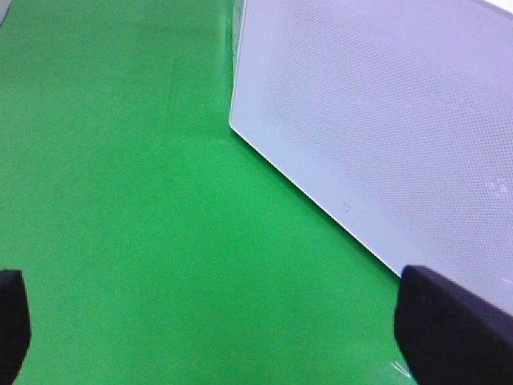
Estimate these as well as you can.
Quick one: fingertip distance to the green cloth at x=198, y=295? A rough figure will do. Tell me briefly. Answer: Close to 12 inches.
